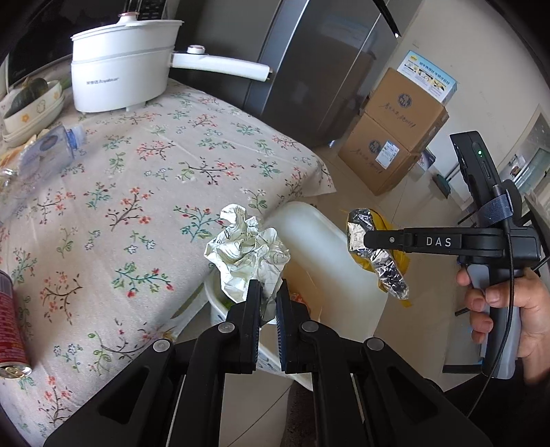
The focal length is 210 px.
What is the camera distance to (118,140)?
0.23 meters

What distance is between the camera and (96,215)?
0.16 m

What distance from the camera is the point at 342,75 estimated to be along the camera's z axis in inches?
23.91

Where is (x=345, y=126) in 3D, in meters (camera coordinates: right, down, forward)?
(0.474, -0.651, 1.126)

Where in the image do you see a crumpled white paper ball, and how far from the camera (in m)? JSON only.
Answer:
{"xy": [246, 253], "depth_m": 0.136}

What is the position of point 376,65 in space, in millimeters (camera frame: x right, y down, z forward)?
(552, -854, 719)

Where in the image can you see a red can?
(10, 327)

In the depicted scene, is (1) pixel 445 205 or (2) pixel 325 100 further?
(1) pixel 445 205

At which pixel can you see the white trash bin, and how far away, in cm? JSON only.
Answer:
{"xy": [320, 237], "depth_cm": 35.9}

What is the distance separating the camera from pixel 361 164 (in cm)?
102.0

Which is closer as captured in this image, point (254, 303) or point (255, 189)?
point (254, 303)

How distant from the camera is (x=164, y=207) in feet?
0.65

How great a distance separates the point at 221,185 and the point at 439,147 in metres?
2.67

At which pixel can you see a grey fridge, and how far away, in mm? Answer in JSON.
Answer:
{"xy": [309, 69], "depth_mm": 465}

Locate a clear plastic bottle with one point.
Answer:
(45, 148)

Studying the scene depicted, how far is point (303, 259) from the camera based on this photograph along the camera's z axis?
0.41m

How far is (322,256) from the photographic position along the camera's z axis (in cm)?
37.5

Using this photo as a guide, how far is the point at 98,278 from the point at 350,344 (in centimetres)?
19.0

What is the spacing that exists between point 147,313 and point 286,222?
263 millimetres

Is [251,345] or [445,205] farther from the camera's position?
[445,205]

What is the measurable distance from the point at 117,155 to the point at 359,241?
314 millimetres

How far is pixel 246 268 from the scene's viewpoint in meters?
0.13

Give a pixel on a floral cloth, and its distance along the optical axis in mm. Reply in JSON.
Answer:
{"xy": [138, 193], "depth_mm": 195}
